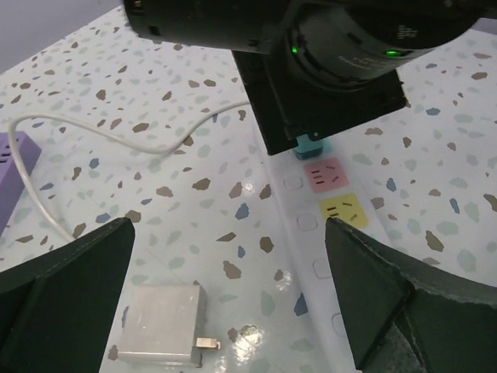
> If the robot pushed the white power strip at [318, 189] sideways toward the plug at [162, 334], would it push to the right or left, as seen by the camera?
left
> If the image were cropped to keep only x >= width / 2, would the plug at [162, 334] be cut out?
yes
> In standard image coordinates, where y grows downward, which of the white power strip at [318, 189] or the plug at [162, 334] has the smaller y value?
the white power strip
